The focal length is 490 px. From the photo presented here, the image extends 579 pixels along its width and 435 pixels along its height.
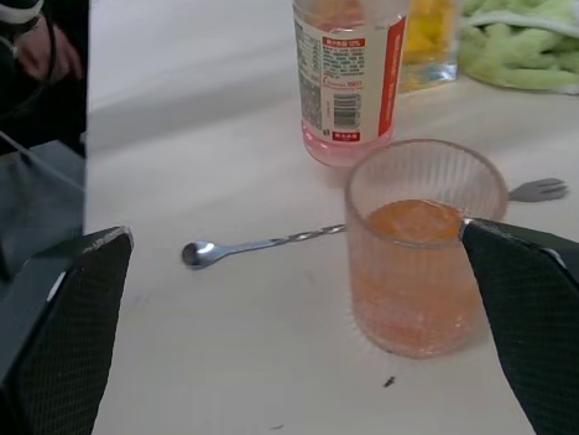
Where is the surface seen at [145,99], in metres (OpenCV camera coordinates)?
(-0.139, -0.113, 0.456)

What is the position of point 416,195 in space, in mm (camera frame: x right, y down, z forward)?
(65, -12, 255)

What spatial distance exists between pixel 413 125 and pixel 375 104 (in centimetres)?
9.6

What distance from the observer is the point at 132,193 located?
1.210ft

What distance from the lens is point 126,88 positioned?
473 mm

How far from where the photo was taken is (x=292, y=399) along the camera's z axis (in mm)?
253

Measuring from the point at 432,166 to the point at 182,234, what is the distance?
0.574ft

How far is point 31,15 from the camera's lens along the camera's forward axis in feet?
1.084

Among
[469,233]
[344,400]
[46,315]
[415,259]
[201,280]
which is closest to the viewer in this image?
[46,315]

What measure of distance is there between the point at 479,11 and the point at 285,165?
0.240 m

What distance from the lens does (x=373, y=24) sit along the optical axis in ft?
0.862

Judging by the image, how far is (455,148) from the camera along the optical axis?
237 millimetres

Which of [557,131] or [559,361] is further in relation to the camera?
[557,131]

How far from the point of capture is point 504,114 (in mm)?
385

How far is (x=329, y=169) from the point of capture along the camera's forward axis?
0.364 meters

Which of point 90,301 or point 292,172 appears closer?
point 90,301

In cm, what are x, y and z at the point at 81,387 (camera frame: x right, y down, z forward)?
(-3.2, 2.6, 7.3)

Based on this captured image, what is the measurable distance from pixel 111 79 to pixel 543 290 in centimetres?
48.9

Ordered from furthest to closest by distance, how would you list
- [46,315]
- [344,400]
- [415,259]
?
[344,400] → [415,259] → [46,315]

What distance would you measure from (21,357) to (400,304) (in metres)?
0.197

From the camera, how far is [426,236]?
0.245m

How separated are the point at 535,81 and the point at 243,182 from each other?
0.243 m

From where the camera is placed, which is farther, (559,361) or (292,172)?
(292,172)
